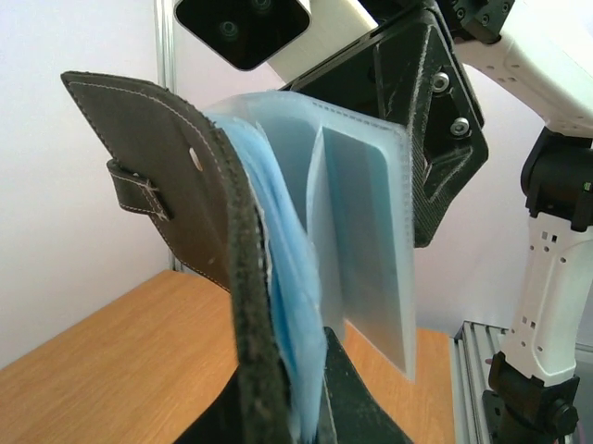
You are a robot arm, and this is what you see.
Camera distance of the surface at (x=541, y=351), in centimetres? 40.2 centimetres.
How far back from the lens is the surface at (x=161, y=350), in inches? 25.6 inches.
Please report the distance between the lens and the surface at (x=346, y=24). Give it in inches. 6.1 inches.
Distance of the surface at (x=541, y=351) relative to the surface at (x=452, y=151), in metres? 0.375 metres.
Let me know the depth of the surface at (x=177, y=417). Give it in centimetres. 51.7 centimetres.
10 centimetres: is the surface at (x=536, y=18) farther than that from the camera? Yes.
